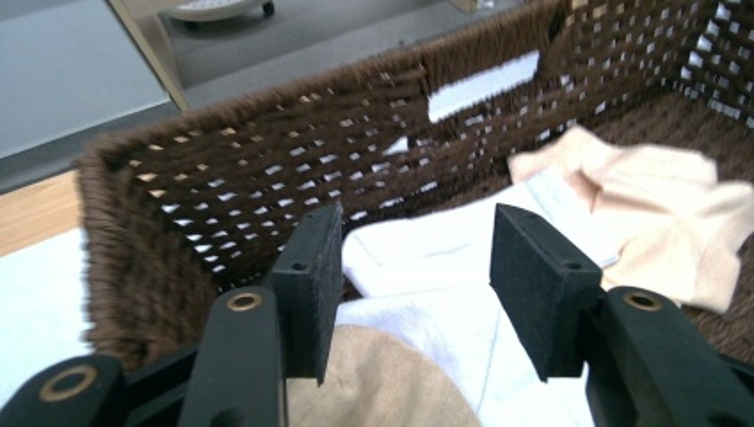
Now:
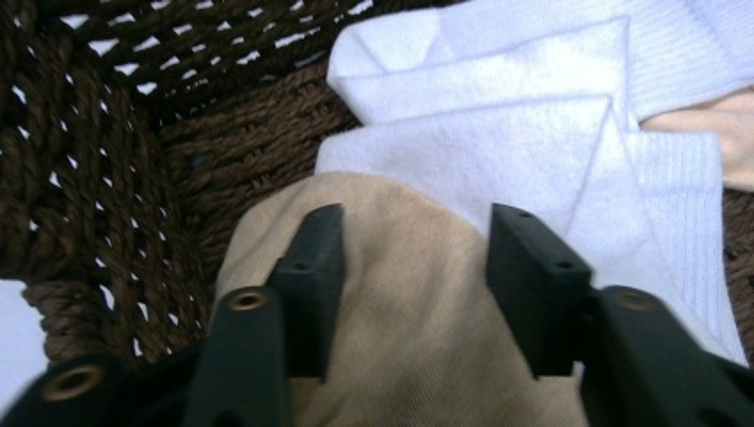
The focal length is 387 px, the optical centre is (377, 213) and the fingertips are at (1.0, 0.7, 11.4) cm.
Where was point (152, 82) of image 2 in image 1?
[215, 255]
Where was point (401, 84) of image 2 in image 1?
[387, 272]
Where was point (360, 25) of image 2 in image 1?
[359, 230]
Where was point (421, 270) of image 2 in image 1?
[402, 392]
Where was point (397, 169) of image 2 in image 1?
[385, 326]
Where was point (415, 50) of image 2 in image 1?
[395, 249]
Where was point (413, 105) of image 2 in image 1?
[395, 286]
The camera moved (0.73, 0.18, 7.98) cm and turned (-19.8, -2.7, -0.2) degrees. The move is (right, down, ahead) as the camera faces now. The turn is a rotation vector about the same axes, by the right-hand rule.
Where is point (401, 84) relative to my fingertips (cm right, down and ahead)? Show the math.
In image 1: (387, 272)
Lens distortion: small
With the camera's turn undone = (387, 272) rotated by (19.8, 2.7, 0.2) degrees = (406, 137)
Disparity in y = 137 - 84 = 53 px
Pixels from centre = 137 - 213 = -76 px
Depth = (focal length · move down - pixels from centre · move ahead) / disparity = (387 · 0.18 - (-76) · 7.98) / 53 = (69.66 - (-606.48)) / 53 = 676.14 / 53 = 12.8 cm
Right of the camera = (x - centre x) · depth / focal length = (401 - 377) · 12.8 / 387 = 0.8 cm
Down from the camera = (y - centre y) · depth / focal length = (84 - 213) · 12.8 / 387 = -4.3 cm
Offset = (right, down, depth) - fingertips = (0.8, -4.3, 12.8) - (1.0, 0.7, 11.4) = (-0.2, -5.0, 1.4) cm
Between the fingers? no
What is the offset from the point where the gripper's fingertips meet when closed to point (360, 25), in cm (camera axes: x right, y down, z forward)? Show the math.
In image 1: (359, 230)
Lens distortion: small
With the camera's turn undone = (359, 230) rotated by (19.8, 2.7, 0.2) degrees = (377, 93)
Disparity in y = 93 - 25 = 68 px
Pixels from centre = 93 - 213 = -120 px
Depth = (focal length · move down - pixels from centre · move ahead) / disparity = (387 · 0.18 - (-120) · 7.98) / 68 = (69.66 - (-957.6)) / 68 = 1027.26 / 68 = 15.1 cm
Right of the camera = (x - centre x) · depth / focal length = (360 - 377) · 15.1 / 387 = -0.7 cm
Down from the camera = (y - centre y) · depth / focal length = (25 - 213) · 15.1 / 387 = -7.3 cm
Offset = (right, down, depth) - fingertips = (-0.7, -7.3, 15.1) - (1.0, 0.7, 11.4) = (-1.7, -8.0, 3.7) cm
Between the fingers? no
